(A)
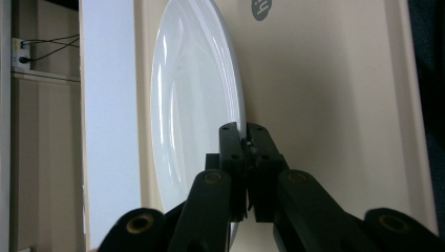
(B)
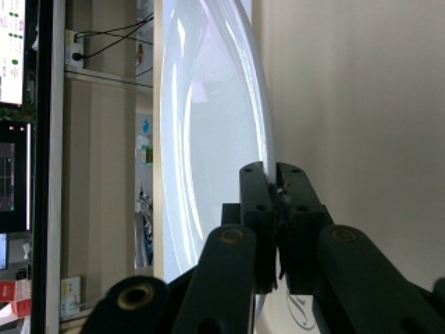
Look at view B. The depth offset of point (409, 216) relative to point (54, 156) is -121.2 centimetres.
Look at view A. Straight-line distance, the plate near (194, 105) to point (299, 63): 10.1 centimetres.
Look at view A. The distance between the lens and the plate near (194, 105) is 21.5 centimetres.
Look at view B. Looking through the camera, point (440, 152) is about 15.8 centimetres away.
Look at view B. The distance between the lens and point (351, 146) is 20.5 centimetres.
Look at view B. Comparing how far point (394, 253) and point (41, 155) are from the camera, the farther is point (41, 155).
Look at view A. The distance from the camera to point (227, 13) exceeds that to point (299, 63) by 4.8 centimetres.
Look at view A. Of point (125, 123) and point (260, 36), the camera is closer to point (260, 36).
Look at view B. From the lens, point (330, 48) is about 22.3 centimetres away.
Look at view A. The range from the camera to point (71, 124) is 148.4 centimetres.
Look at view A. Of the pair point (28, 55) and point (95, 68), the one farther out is point (28, 55).
